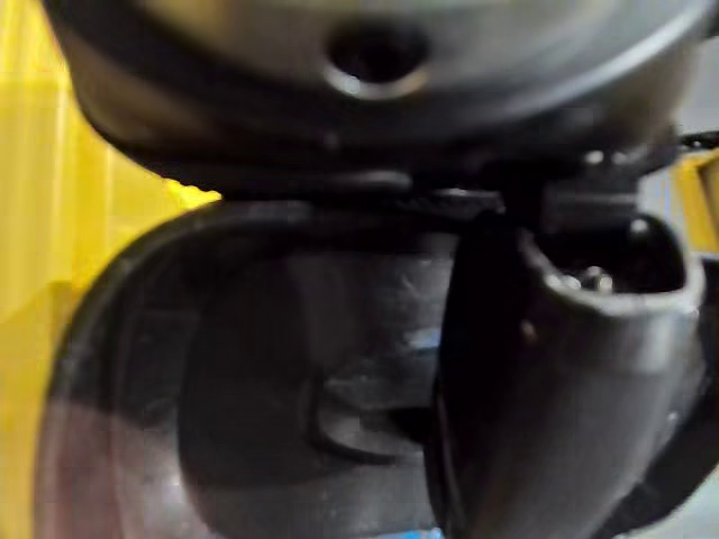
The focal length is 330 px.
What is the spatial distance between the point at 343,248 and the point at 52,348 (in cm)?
10.0

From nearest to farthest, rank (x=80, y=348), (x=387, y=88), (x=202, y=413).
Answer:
(x=387, y=88) → (x=80, y=348) → (x=202, y=413)

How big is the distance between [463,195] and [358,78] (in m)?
0.03

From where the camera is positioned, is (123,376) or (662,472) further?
(662,472)

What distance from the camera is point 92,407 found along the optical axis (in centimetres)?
7.2

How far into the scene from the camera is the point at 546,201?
49mm

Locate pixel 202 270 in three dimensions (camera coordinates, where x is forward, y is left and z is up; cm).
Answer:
(7.8, 4.0, 0.4)

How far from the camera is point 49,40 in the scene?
0.11 m

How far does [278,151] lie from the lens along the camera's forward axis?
0.05 meters

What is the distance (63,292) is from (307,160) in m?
0.11

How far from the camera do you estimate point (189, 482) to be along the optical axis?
9.2 centimetres

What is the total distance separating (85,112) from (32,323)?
8.3 centimetres

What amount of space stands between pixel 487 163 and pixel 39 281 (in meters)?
0.13

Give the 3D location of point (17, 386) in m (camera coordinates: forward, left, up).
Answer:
(0.095, 0.103, -0.028)

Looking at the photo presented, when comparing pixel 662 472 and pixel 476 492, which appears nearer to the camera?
pixel 476 492

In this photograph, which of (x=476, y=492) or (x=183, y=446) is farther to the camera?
(x=183, y=446)

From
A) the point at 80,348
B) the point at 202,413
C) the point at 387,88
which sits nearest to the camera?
the point at 387,88

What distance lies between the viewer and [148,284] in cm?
7.3

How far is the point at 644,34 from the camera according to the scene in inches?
1.52

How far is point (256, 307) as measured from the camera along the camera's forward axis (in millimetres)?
85

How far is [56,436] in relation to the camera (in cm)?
6.6

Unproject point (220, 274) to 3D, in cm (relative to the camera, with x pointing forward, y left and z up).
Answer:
(8.1, 3.7, 0.3)

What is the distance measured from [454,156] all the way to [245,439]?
88 mm
